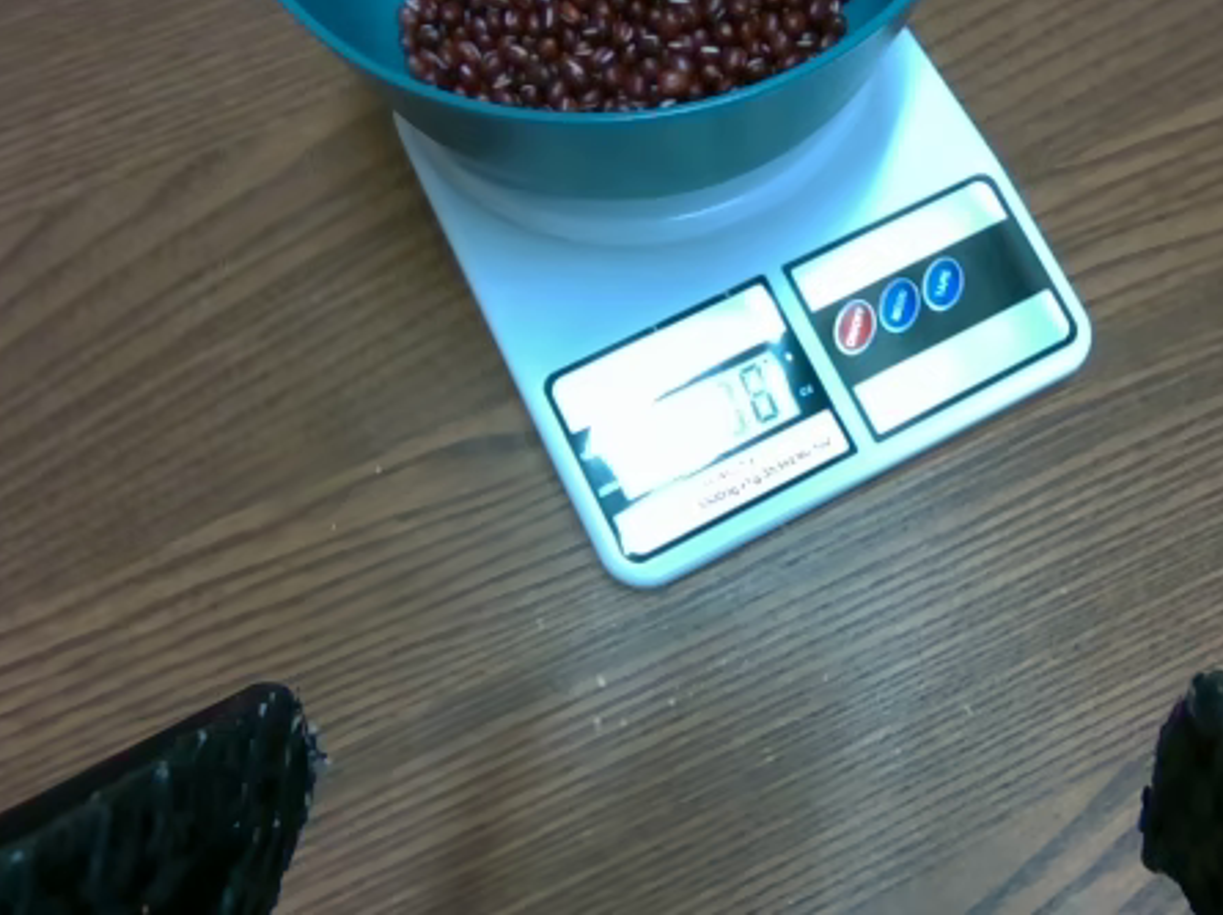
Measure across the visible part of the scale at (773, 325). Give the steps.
Real span ≈ 15.2 cm
Opposite edges: (507, 364), (977, 129)
Span in the image = √((977 - 507)² + (364 - 129)²) = 525 px
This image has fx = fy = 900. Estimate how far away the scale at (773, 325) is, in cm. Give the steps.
Distance from the camera = focal length × real span / span in the image = 900 × 15.2 / 525 = 26.1 cm
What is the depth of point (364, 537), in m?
0.250
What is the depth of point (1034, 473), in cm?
25.7
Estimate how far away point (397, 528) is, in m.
0.250
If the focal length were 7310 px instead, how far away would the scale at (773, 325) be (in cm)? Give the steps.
Distance from the camera = focal length × real span / span in the image = 7310 × 15.2 / 525 = 211.6 cm
